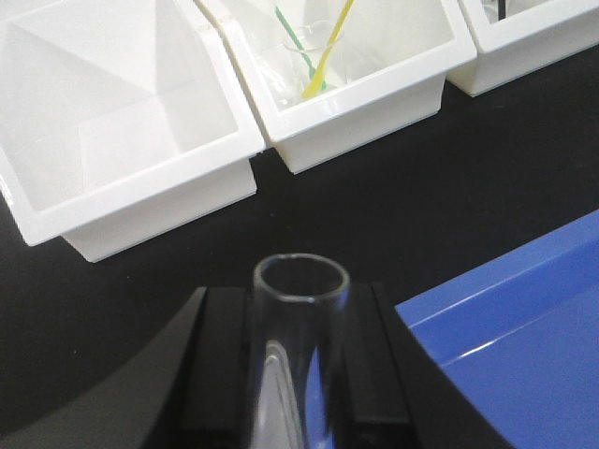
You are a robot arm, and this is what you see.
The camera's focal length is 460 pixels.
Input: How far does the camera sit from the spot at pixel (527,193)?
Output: It's roughly 30.4cm from the lens.
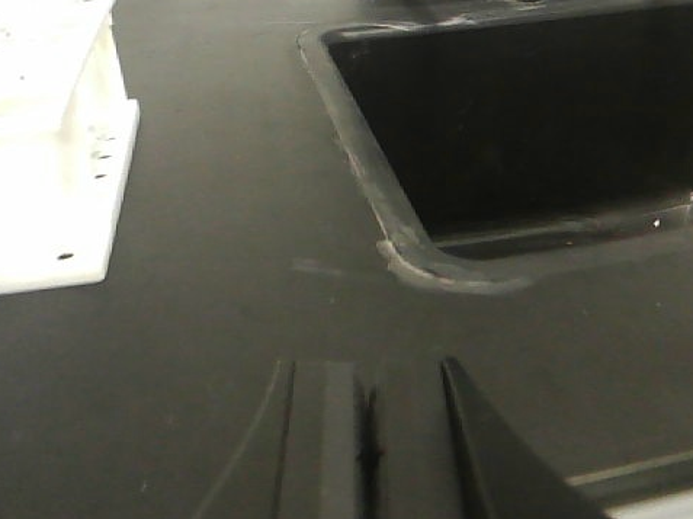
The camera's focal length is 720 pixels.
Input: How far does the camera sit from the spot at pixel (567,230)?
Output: It's roughly 85.9cm from the lens.
